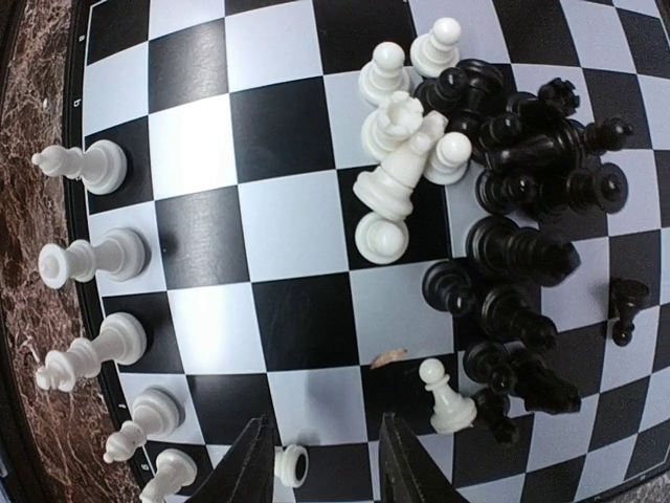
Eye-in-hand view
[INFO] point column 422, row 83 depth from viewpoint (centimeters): 10
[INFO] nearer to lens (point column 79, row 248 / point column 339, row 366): point column 79, row 248
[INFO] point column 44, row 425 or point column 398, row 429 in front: point column 398, row 429
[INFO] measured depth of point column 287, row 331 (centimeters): 11
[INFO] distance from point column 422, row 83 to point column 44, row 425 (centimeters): 26
